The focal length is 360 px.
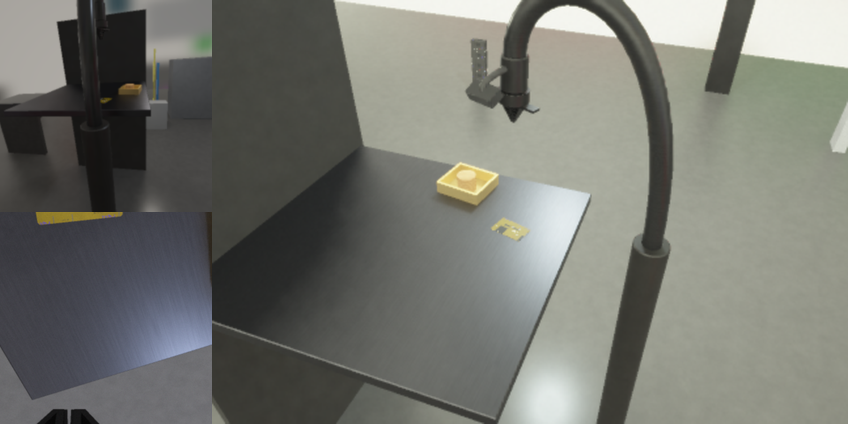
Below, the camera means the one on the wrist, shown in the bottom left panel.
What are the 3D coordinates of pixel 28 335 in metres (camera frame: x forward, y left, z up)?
(0.428, 0.092, -0.020)

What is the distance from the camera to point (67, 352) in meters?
0.443

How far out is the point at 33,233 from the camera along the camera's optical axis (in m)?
0.370

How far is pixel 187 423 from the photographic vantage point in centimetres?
176.4

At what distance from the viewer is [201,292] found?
413 millimetres

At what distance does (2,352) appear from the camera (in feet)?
4.970

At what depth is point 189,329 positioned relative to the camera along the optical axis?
436mm

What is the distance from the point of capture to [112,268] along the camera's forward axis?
0.393 metres

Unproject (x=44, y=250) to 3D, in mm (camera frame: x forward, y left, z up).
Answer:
(379, 65, 71)

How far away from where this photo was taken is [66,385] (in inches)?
18.41

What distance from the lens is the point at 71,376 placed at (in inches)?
18.15

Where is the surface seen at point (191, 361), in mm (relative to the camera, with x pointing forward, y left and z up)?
(1587, -365, -188)
